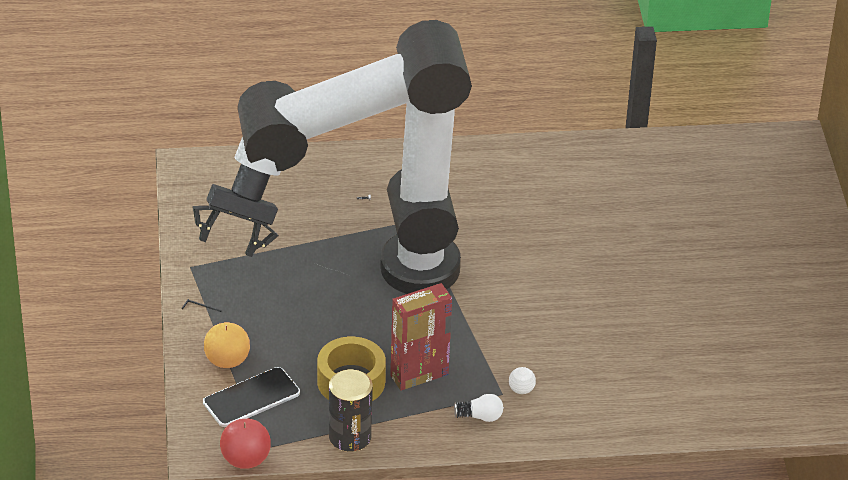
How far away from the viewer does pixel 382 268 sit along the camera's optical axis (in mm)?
4422

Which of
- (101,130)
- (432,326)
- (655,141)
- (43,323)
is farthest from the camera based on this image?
(101,130)

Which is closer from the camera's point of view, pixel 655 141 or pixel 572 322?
pixel 572 322

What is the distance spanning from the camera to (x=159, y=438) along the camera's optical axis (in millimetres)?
5180

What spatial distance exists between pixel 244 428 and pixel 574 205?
0.810m

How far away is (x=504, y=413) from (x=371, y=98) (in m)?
0.537

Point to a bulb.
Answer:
[480, 408]

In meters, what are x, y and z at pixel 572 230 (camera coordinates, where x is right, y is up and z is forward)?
(0.251, 0.016, 4.535)

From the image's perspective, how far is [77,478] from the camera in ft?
16.724

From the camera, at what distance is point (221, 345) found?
4225 mm

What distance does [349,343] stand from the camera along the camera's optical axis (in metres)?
4.251

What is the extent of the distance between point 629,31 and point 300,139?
80.12 inches

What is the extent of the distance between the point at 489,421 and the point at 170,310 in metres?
0.571

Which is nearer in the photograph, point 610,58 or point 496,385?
point 496,385

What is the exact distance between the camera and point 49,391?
526.5 cm

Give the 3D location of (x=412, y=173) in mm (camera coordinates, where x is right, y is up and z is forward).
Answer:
(-18, 106, 4267)

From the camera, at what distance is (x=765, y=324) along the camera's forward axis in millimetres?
4379

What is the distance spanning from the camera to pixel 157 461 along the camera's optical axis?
513.5cm
